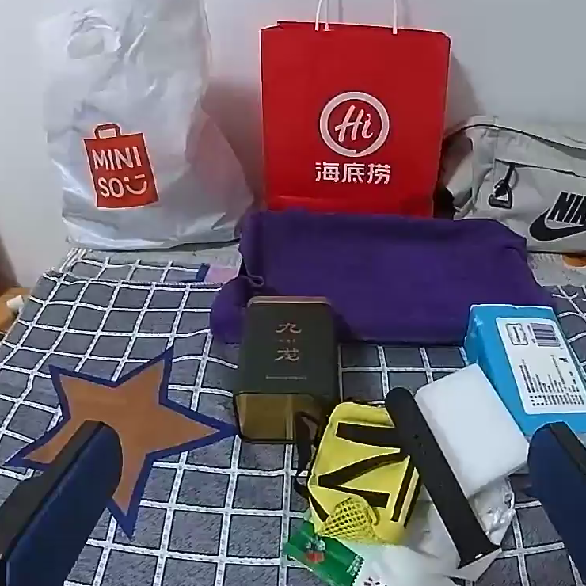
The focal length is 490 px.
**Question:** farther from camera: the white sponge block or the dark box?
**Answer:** dark box

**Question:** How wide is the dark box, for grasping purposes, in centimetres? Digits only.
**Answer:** 7.7

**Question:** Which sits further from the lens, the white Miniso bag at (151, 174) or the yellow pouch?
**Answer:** white Miniso bag

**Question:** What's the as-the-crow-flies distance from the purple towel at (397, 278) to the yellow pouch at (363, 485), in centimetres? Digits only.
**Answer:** 30.9

